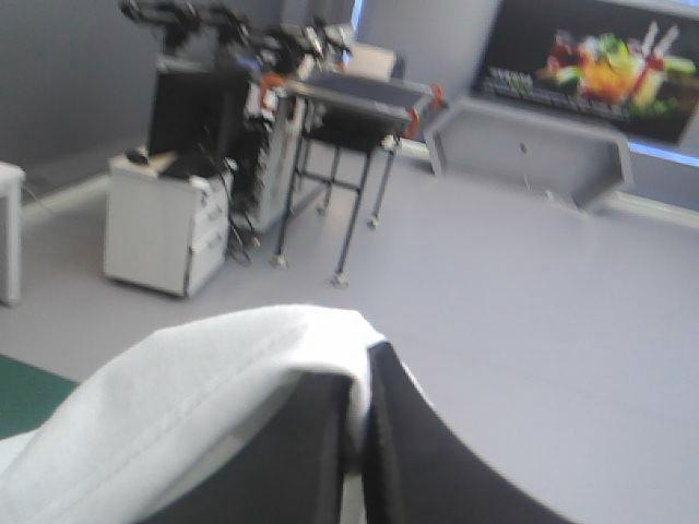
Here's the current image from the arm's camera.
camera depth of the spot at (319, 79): 2.64 m
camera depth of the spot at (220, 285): 2.64 m
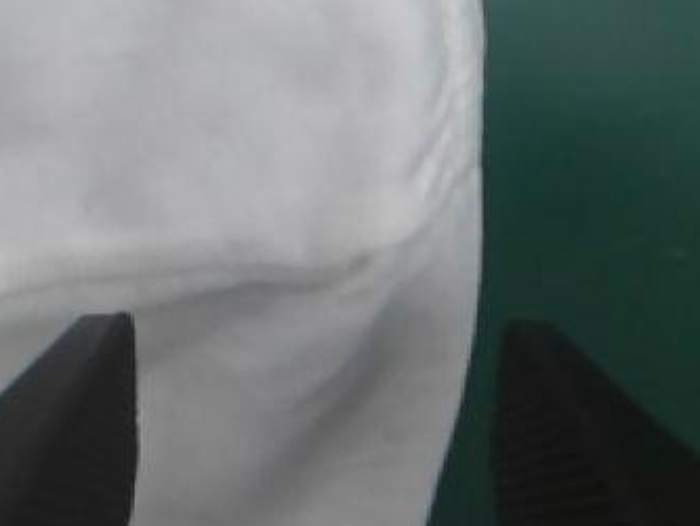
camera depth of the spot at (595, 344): 0.16 m
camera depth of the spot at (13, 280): 0.15 m
